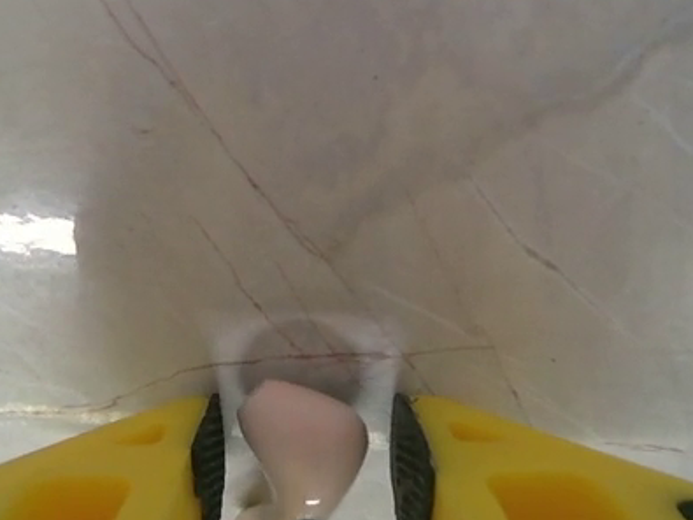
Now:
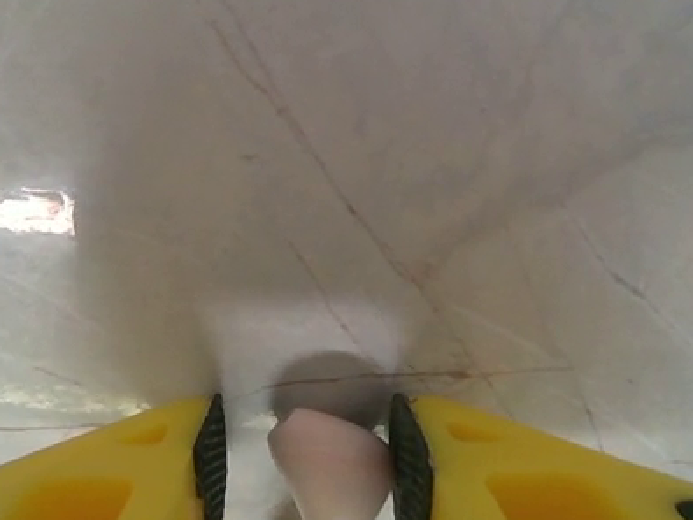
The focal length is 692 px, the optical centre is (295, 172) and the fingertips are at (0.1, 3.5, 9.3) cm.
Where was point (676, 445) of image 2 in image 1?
[607, 426]
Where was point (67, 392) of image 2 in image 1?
out of view
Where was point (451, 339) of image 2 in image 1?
[367, 318]
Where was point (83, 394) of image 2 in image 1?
[3, 380]
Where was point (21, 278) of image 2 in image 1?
out of view
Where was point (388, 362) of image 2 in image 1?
[306, 343]
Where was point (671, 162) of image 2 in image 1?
[572, 129]
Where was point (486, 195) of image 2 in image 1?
[389, 167]
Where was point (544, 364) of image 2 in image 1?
[464, 343]
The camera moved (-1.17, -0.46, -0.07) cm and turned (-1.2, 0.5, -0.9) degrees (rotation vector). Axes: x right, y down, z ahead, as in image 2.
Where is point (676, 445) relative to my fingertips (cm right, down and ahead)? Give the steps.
Match in image 1: (607, 426)
Lens distortion: small
With the camera's turn undone = (607, 426) rotated by (1.2, -0.5, 0.9) degrees = (594, 413)
Parallax in x = 594 - 676 = -82 px
Pixels from centre = 594 - 295 = 299 px
Depth = (focal length × move right - pixels from centre × move ahead) / parallax = (692 × (-1.17) - 299 × (-0.07)) / (-82) = (-809.64 - (-20.93)) / (-82) = -788.71 / (-82) = 9.6 cm
Right of the camera = (x - centre x) × depth / focal length = (676 - 295) × 9.6 / 692 = 5.3 cm
Down from the camera = (y - centre y) × depth / focal length = (445 - 172) × 9.6 / 692 = 3.8 cm
Offset = (right, down, depth) - fingertips = (5.3, 3.8, 9.6) - (0.1, 3.5, 9.3) = (5.2, 0.3, 0.3) cm
Would closing now pinch that exact spot? no
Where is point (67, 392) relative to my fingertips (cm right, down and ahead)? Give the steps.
Match in image 1: out of view, so can't triangulate
Depth ≈ 9.2 cm
Right of the camera = (x - centre x) × depth / focal length = (67 - 295) × 9.2 / 692 = -3.0 cm
Down from the camera = (y - centre y) × depth / focal length = (392 - 172) × 9.2 / 692 = 2.9 cm
Offset = (right, down, depth) - fingertips = (-3.0, 2.9, 9.2) - (0.1, 3.5, 9.3) = (-3.1, -0.6, -0.1) cm
Would closing now pinch that exact spot? maybe
